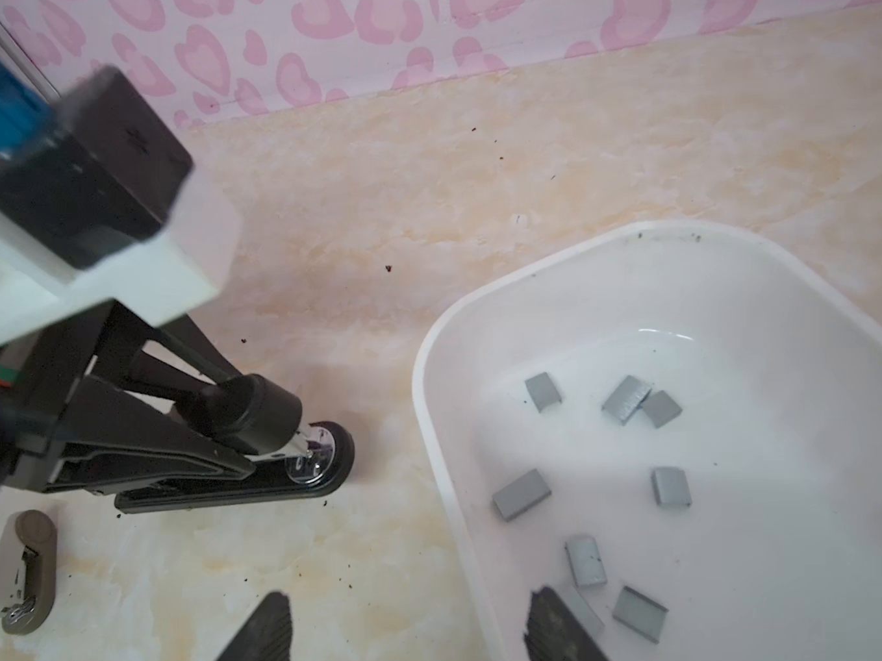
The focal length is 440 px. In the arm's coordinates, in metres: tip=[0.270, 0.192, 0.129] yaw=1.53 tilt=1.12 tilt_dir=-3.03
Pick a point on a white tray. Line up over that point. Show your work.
White tray: pixel (840, 567)
Spot straight below the gripper: (485, 657)
Error right in the image ≈ 0.141 m
Error up in the image ≈ 0.024 m
Image right, in the arm's axes = (cos(yaw), sin(yaw)) = (cos(1.53), sin(1.53)) = (0.041, 0.999)
Image up, in the arm's axes = (-sin(yaw), cos(yaw)) = (-0.999, 0.041)
Move = error right * image right + error up * image up = 0.141 * (0.041, 0.999) + 0.024 * (-0.999, 0.041) = (-0.018, 0.142) m
Target = tip + move = (0.270, 0.192) + (-0.018, 0.142) = (0.252, 0.334) m
Distance to move = sqrt((-0.018)^2 + 0.142^2) = 0.143 m
Lined up already (within 0.02 m)? 0.143 >= 0.02, so no
